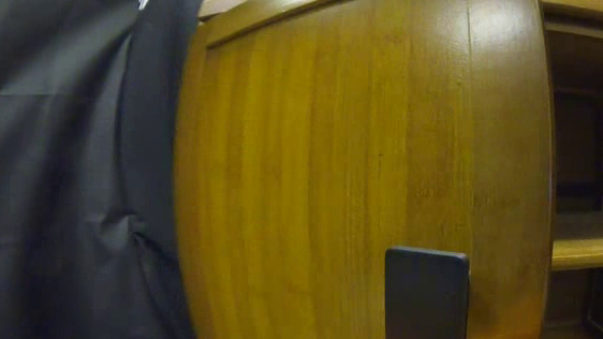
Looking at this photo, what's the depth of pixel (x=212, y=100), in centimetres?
25.1 centimetres
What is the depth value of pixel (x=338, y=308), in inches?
6.9 inches
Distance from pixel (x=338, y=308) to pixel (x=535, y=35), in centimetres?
18.3 centimetres
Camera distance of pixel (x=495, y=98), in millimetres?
125 millimetres
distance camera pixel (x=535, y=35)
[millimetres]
108 millimetres
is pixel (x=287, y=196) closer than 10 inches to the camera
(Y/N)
Y
